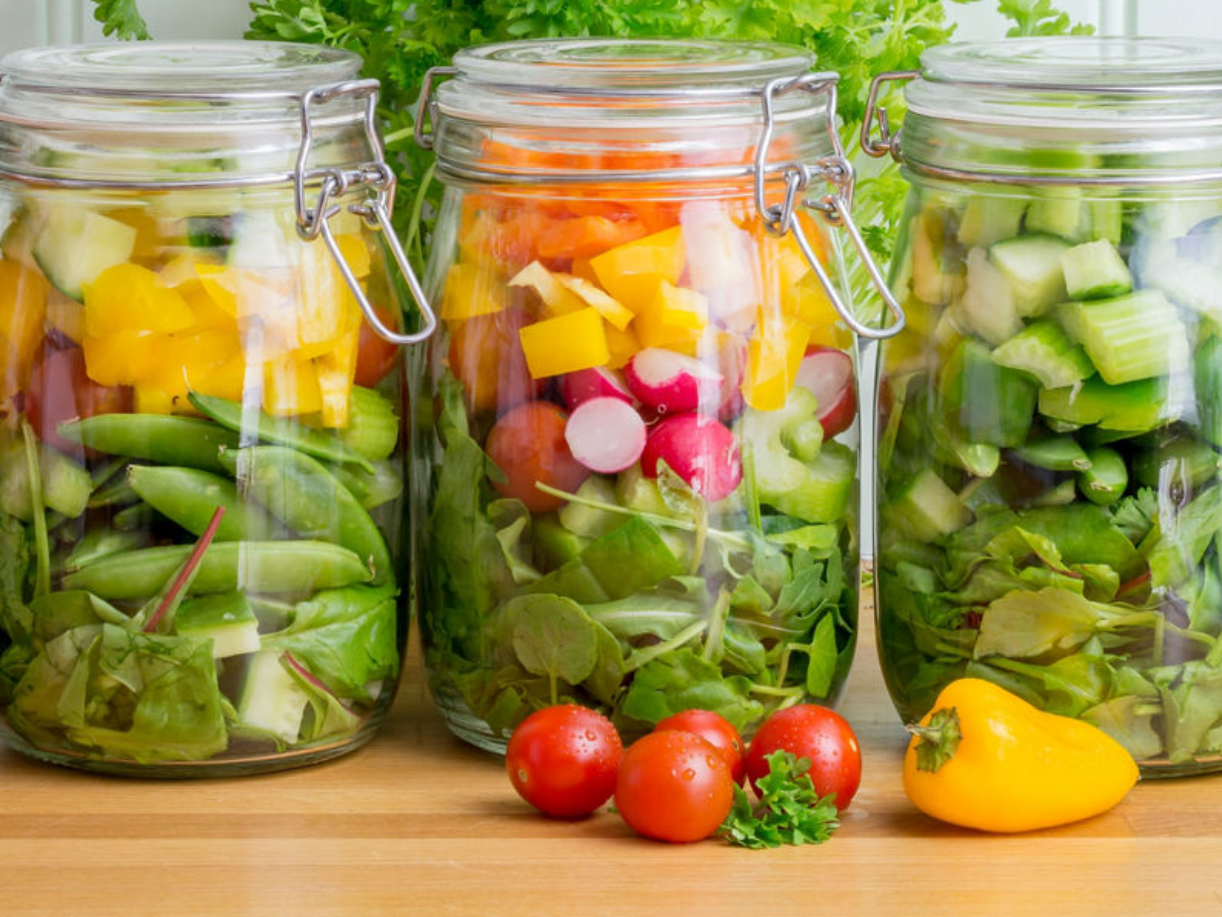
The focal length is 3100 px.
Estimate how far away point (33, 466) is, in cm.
74.9
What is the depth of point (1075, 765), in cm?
71.9
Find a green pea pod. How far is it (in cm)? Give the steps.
Location: (225, 570)
Opposite edges: (71, 577), (367, 565)
Apparent size = sqrt((367 - 71)^2 + (577 - 565)^2) = 296 px
Actual size ≈ 7.1 cm
Distance from the camera = focal length * actual size / apparent size = 3100 * 7.1 / 296 = 74.4 cm
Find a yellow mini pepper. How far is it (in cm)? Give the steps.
Location: (1010, 762)
Opposite edges: (910, 748), (1135, 780)
Apparent size = sqrt((1135 - 910)^2 + (780 - 748)^2) = 227 px
Actual size ≈ 5.3 cm
Distance from the camera = focal length * actual size / apparent size = 3100 * 5.3 / 227 = 72.4 cm
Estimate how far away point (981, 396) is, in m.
0.741
